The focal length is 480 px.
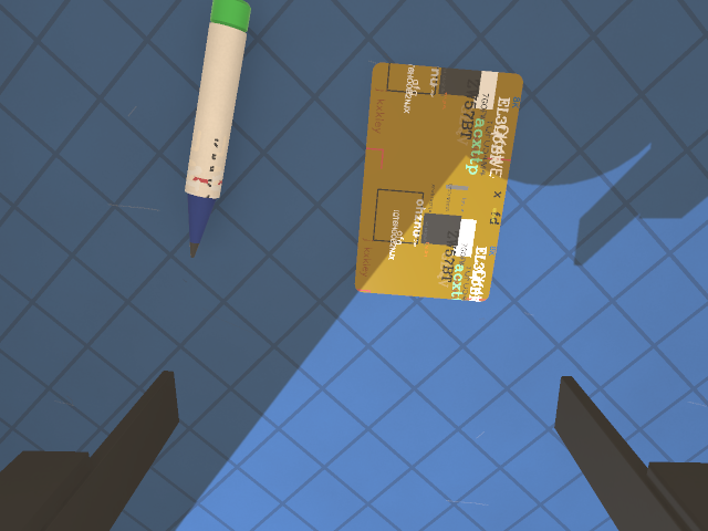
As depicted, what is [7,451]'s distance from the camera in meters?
0.217

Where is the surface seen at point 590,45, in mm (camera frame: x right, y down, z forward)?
(83, -77, 170)

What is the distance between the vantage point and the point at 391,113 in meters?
0.176

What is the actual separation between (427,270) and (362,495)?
0.360ft

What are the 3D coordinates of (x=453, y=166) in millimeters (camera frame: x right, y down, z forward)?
(37, -37, 181)

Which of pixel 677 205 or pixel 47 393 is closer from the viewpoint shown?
pixel 677 205

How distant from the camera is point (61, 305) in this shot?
0.198 meters

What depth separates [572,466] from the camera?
215 mm

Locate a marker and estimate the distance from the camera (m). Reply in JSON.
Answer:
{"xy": [215, 112], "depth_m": 0.166}

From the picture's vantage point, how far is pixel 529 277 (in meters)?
0.193

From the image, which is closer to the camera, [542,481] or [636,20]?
[636,20]

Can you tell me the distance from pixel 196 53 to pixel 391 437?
0.565 feet

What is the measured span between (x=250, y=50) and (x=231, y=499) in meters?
0.191

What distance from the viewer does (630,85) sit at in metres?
0.174

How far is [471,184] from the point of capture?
18.3cm

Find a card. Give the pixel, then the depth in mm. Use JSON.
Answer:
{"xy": [435, 179], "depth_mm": 182}

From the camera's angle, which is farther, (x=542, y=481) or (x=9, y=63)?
(x=542, y=481)

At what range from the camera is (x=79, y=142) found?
18.1 cm

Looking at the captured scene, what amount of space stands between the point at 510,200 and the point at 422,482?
131 mm
